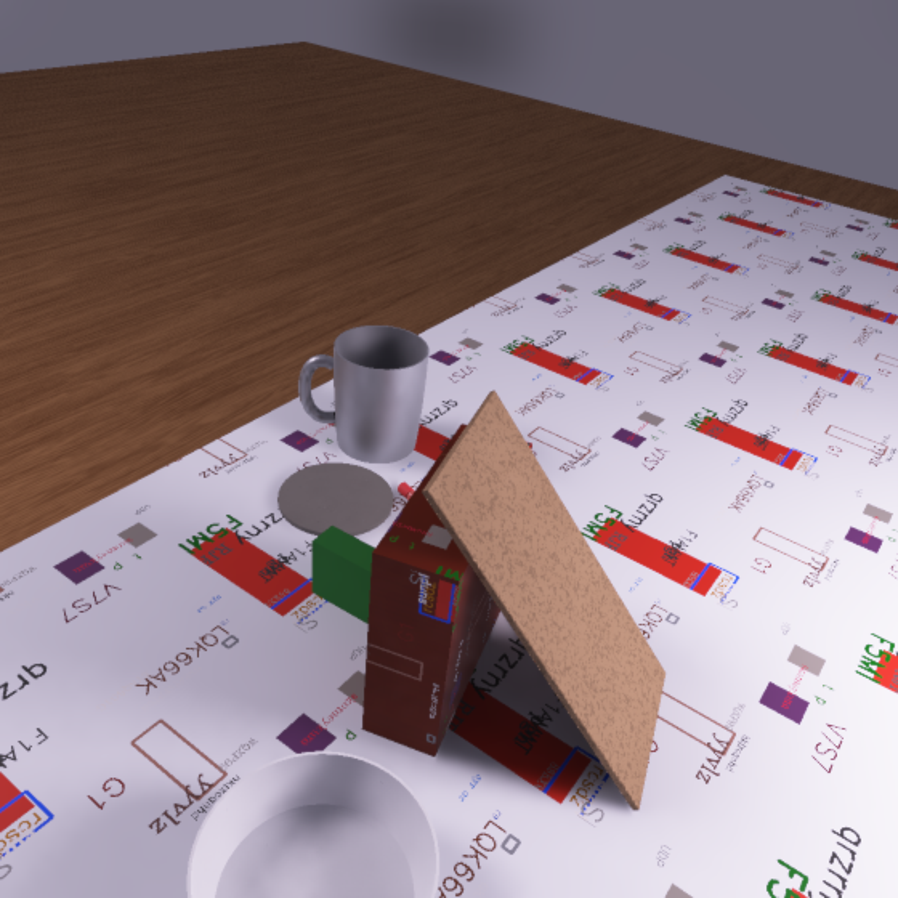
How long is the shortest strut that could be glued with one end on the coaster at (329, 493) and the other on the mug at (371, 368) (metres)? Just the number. 0.011
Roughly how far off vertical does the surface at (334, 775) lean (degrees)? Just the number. 14
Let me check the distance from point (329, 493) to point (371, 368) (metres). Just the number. 0.100
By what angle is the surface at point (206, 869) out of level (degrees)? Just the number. 74
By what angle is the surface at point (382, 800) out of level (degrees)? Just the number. 74
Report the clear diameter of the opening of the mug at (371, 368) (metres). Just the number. 0.071
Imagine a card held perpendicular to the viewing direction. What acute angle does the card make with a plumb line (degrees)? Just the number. 34
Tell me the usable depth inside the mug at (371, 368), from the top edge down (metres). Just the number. 0.088
